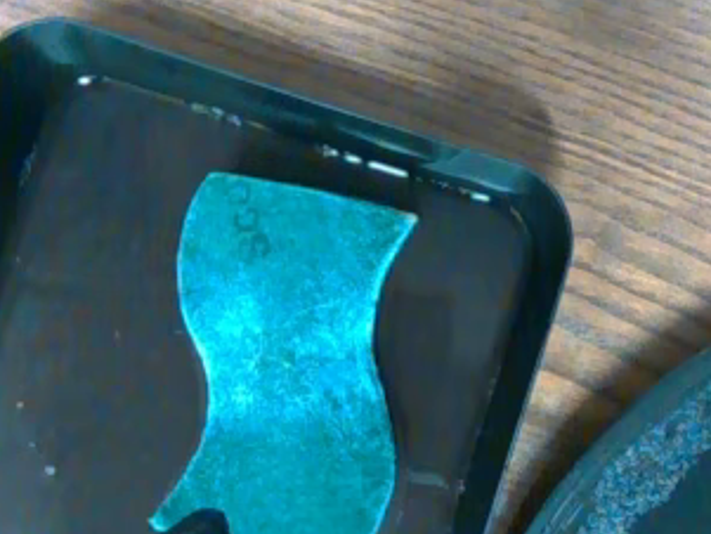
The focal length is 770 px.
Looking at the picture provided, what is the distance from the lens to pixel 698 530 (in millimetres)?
261

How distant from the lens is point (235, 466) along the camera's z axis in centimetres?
24.8

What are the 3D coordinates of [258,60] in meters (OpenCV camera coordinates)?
(-0.034, -0.075, 0.287)

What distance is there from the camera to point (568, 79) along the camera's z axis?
280 mm

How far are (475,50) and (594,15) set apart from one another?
47 millimetres

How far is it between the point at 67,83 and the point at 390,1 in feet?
0.379

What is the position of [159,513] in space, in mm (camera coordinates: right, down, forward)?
(-60, 78, 251)

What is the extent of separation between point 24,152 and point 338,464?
14.9 cm

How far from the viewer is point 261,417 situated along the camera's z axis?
0.248m

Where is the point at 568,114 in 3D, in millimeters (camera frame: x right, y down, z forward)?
(79, -57, 279)

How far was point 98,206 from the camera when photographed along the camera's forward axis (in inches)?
11.05

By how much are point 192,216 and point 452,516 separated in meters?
0.134

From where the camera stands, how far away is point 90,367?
277 millimetres

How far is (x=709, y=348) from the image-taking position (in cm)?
25.9

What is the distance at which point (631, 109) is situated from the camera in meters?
0.277

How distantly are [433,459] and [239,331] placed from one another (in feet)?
0.264

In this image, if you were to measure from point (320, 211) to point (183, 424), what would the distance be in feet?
0.294

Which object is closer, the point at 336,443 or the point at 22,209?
the point at 336,443

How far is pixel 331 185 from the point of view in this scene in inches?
10.84
